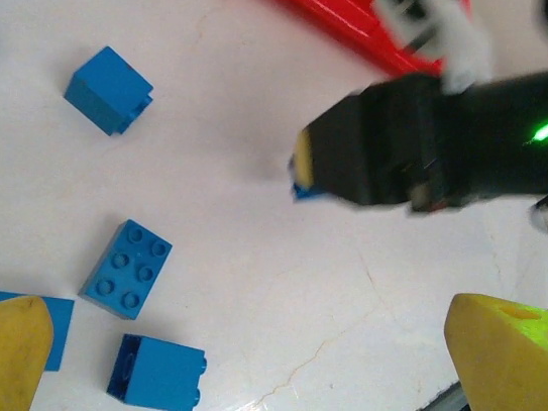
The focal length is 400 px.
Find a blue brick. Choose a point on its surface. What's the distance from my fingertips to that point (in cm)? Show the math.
Where the fingertips would meet: at (247, 315), depth ~ 9.4 cm
Blue brick: at (155, 373), depth ~ 20.4 cm
Ahead = object depth - fingertip depth = 20.4 - 9.4 = 11.0 cm
Right of the fingertips ~ -4.5 cm
Down from the fingertips ~ 7.1 cm
Total distance = sqrt(ahead**2 + right**2 + down**2) = sqrt(11.0**2 + (-4.5)**2 + 7.1**2) = 13.8 cm
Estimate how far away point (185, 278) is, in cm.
26.0
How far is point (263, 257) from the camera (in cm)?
29.9
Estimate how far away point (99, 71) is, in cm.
23.5
